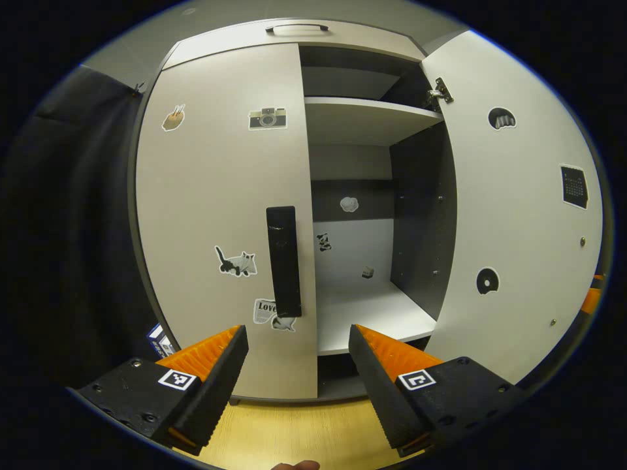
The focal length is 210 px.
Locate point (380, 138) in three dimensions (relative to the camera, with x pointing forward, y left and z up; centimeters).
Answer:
(43.2, -16.3, 26.0)

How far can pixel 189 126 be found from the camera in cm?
20.8

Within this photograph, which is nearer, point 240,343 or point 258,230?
point 240,343

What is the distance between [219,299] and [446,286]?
0.38 meters

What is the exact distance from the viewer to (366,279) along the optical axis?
59.7 cm

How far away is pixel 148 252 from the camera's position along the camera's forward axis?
235 mm

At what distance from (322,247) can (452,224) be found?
35.0cm

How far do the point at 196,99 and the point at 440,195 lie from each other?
17.33 inches

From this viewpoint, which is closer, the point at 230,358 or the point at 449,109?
the point at 230,358

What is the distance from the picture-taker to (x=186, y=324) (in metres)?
0.26

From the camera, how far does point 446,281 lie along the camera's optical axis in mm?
319

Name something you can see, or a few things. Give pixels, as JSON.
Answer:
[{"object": "shoe cabinet", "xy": [300, 40]}]

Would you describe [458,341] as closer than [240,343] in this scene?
No

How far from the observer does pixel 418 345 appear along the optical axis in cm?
36.6

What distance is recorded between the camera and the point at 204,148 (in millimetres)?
216

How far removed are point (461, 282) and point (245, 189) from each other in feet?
1.15

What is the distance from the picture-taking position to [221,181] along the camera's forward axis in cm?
22.6

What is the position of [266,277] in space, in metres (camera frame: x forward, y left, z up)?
(0.252, 0.059, -0.060)
